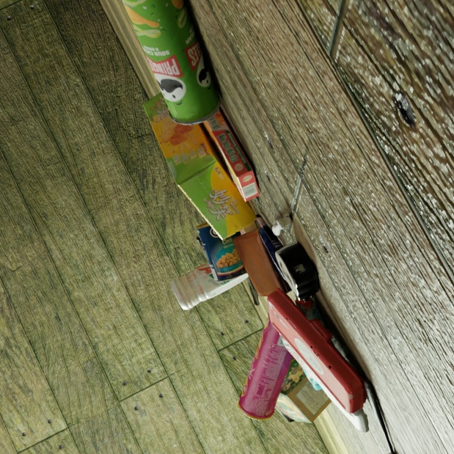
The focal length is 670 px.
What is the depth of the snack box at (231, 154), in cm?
96.3
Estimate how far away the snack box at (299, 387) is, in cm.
131.3
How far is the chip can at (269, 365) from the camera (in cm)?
122.7
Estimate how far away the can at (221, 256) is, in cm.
123.8
